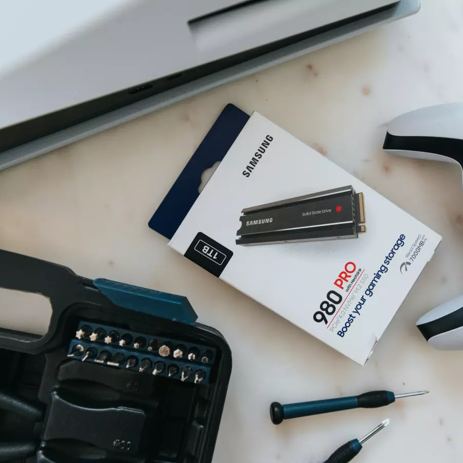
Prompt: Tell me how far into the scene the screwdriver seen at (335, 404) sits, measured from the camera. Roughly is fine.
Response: around 38 cm

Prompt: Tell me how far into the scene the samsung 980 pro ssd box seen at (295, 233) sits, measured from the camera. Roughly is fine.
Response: around 37 cm

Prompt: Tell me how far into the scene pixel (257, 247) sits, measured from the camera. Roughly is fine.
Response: around 37 cm

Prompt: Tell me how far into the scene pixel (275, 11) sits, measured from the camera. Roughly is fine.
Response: around 32 cm

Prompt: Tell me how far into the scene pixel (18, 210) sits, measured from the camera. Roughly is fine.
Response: around 38 cm

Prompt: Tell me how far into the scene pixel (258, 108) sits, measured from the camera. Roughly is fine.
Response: around 40 cm

